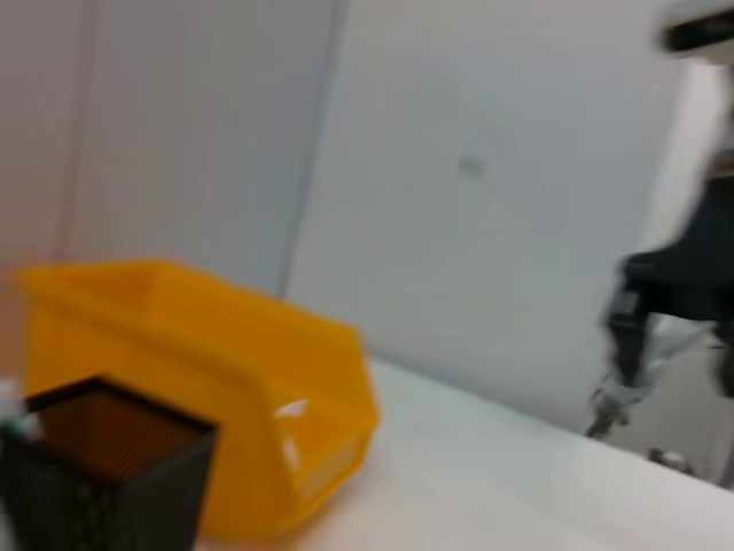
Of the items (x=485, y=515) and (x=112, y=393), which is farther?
(x=485, y=515)

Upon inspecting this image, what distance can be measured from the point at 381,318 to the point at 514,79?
13.02 inches

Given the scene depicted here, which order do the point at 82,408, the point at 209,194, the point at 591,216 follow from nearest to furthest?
the point at 82,408 → the point at 209,194 → the point at 591,216

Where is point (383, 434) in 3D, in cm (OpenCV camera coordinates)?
(2.2, 14.4, 64.5)

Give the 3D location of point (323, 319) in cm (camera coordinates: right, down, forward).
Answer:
(-2.6, 3.1, 52.1)

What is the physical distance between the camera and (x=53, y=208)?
503 mm

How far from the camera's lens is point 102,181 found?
21.41 inches

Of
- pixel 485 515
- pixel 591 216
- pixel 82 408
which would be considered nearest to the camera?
pixel 82 408

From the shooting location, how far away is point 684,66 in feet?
2.506

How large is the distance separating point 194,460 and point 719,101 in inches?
96.32

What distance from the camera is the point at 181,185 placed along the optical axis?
64.8 centimetres

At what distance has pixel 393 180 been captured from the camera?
87.6 centimetres

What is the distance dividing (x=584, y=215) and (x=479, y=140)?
15.0 cm

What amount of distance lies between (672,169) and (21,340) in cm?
231.4

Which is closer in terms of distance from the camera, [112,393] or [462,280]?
[112,393]

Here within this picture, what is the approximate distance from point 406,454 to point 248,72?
41.5 cm

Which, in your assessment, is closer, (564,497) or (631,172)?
(564,497)

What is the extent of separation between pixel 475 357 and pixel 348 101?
0.358 metres

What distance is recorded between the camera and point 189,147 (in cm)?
64.7

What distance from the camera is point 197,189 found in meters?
0.677

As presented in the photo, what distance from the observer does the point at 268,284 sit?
901 mm

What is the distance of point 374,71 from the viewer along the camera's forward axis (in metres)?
0.870

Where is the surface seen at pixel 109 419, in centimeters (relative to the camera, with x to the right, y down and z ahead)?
(-12.3, 6.9, 34.7)
